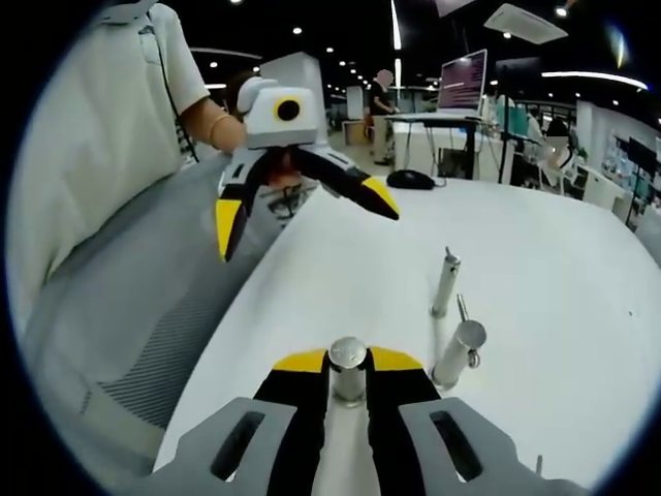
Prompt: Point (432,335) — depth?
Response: 16.9cm

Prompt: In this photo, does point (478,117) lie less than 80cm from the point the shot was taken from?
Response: Yep

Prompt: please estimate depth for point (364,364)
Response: 10.6cm

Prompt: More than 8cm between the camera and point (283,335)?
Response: Yep

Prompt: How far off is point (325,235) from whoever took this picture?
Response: 32.2cm

